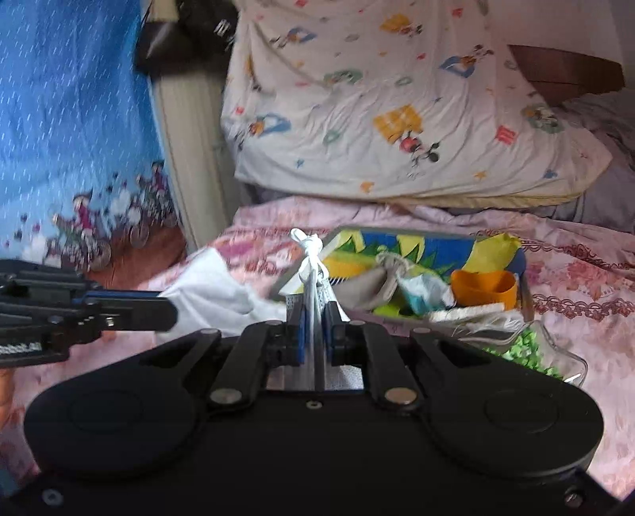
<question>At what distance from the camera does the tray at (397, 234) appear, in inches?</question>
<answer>24.9in.</answer>
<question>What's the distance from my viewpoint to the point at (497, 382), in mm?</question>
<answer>54mm.</answer>
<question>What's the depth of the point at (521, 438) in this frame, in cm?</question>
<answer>3.8cm.</answer>
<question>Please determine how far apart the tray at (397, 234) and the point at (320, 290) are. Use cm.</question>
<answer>52.8cm.</answer>
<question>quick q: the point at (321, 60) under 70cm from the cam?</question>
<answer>No.</answer>
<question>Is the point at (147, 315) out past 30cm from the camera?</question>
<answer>No.</answer>
